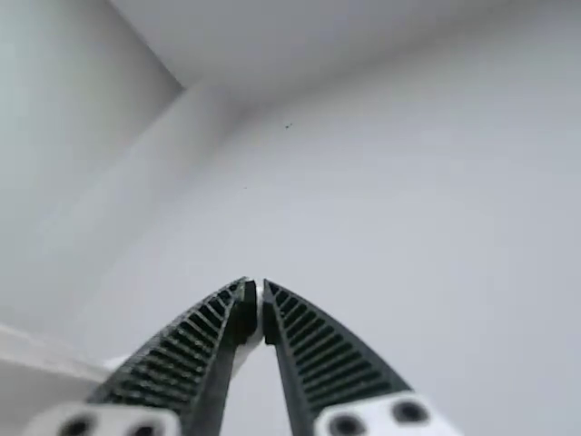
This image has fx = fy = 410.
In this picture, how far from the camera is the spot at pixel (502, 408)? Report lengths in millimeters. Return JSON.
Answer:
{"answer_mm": 219}
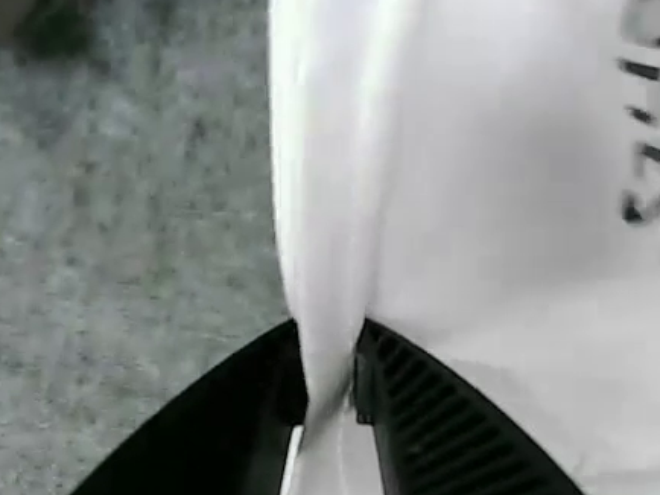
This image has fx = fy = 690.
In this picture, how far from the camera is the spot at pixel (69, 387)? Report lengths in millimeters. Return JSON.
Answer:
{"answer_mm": 198}
